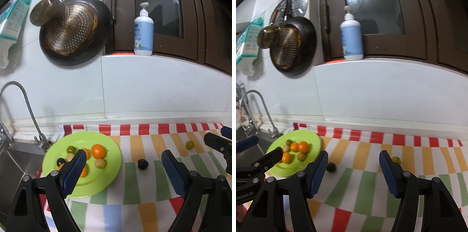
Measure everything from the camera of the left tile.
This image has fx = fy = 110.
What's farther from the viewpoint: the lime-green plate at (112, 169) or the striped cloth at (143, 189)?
It's the lime-green plate.
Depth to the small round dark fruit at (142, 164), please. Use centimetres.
It's 23.9 cm away.
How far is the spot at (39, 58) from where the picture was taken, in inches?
That's 10.6 in.
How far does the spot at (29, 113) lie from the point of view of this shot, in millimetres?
About 377 mm from the camera.
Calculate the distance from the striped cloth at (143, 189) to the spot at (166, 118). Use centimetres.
Around 26.0 cm.
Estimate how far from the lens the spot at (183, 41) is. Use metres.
About 0.295 m.
